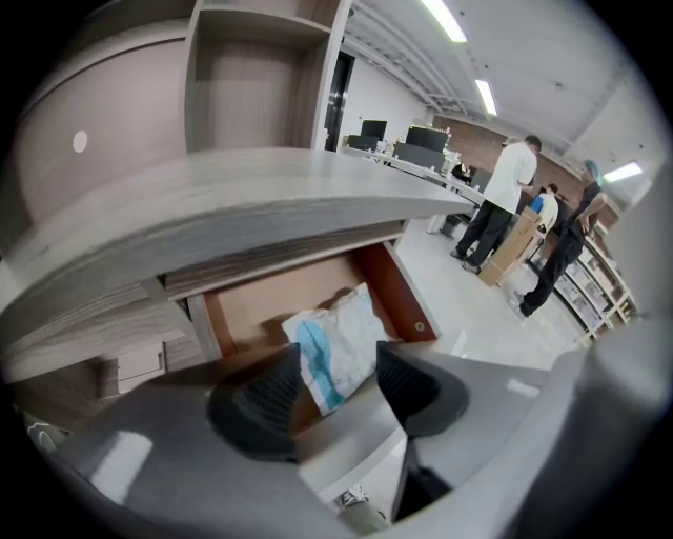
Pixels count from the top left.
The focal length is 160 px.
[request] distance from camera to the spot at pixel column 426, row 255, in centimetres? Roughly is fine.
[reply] 153
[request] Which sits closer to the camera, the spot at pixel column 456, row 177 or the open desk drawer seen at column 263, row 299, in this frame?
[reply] open desk drawer seen at column 263, row 299
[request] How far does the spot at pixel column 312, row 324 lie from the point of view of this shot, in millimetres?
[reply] 129
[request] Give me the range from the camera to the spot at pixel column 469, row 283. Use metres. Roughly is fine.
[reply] 1.31
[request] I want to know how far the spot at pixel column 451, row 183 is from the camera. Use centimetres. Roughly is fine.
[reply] 151
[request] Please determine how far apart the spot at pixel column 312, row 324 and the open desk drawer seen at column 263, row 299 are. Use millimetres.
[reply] 59
